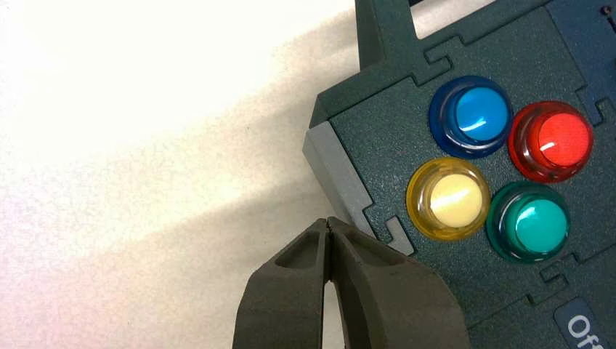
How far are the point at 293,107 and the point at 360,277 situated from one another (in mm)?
150

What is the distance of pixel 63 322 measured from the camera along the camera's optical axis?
20.3 centimetres

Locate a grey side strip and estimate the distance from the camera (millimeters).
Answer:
(336, 171), 125 millimeters

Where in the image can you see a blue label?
(579, 323)

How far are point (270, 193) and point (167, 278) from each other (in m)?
0.088

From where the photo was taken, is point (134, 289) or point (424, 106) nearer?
point (424, 106)

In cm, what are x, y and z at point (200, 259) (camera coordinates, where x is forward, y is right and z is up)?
(20.9, -7.1, -5.6)

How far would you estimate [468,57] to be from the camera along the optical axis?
126 millimetres

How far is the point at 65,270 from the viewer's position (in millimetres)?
204

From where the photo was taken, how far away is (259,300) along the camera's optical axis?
0.072 metres

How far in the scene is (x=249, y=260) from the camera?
21.0 cm

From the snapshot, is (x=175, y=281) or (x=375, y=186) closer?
(x=375, y=186)

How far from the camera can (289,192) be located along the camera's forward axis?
0.212 metres

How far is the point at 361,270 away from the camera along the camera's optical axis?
85 millimetres

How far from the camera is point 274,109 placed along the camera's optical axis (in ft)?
0.698

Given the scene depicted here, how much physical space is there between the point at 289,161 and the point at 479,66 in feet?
0.406

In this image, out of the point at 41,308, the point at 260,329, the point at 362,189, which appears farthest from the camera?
the point at 41,308

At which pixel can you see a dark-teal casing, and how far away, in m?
[385,120], 0.125 m

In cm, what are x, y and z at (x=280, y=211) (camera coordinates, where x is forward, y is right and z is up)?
(21.2, -1.8, -2.4)

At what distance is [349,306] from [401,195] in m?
0.047
